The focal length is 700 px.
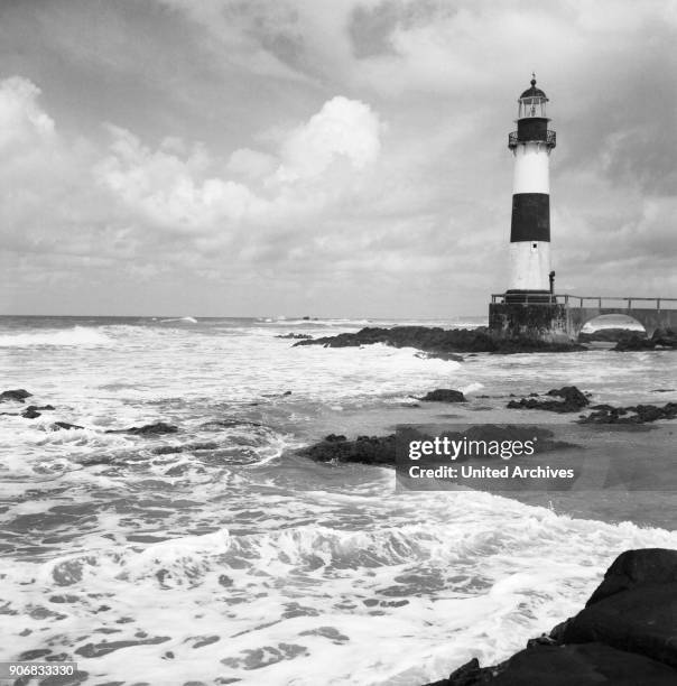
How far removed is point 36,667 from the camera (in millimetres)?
3102

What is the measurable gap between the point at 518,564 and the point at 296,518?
178 centimetres

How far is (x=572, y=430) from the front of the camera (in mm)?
9703

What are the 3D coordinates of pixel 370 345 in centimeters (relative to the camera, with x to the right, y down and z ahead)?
(141, 12, 3081)

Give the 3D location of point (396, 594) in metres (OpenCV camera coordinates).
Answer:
(0.33, 1.44, 4.00)

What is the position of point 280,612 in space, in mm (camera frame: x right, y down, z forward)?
(-309, 1445, 3736)

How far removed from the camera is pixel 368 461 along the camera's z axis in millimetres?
7703

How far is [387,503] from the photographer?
5996 mm

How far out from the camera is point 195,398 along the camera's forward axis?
41.9 feet

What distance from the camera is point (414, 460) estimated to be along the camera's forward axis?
7.69 m

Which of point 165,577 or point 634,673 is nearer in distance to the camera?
point 634,673

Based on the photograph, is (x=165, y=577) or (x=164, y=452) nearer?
(x=165, y=577)

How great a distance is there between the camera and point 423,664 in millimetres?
3131

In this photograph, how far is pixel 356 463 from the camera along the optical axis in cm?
762

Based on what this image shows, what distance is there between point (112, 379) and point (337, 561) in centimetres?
1251

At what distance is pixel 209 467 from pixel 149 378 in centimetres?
980

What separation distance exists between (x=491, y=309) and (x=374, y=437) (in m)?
22.1

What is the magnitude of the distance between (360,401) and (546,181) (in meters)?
17.4

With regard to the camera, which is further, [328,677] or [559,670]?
[328,677]

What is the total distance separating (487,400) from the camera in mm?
13164

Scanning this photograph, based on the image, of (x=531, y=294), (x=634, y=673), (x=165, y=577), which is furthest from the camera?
(x=531, y=294)

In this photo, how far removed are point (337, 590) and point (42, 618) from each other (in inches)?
63.1

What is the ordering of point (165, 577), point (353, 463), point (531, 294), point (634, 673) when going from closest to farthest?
point (634, 673) → point (165, 577) → point (353, 463) → point (531, 294)
